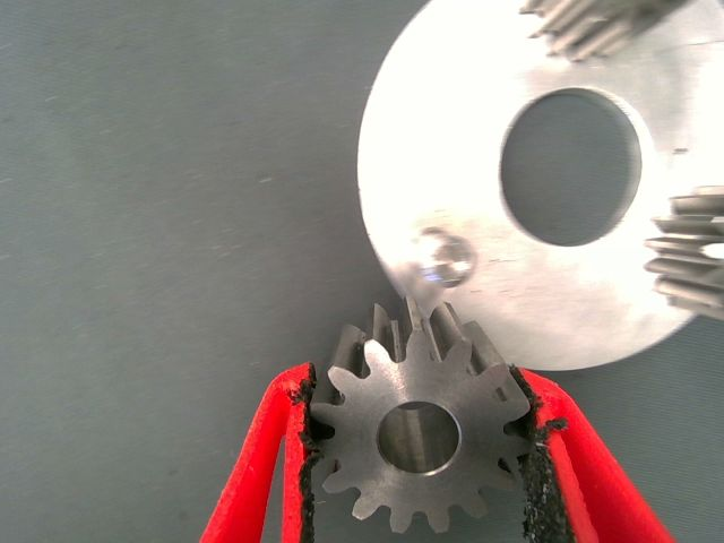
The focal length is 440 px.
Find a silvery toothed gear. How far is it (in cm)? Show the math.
Pixel: (393, 421)
Opposite edges: (313, 416), (522, 416)
Size in the image = 522 − 313 = 209 px
True size ≈ 3.9 cm
Distance from the camera = focal length × true size ÷ size in the image = 440 × 3.9 ÷ 209 = 8.2 cm
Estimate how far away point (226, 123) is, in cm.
14.1
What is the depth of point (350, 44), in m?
0.139
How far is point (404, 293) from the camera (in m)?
0.148
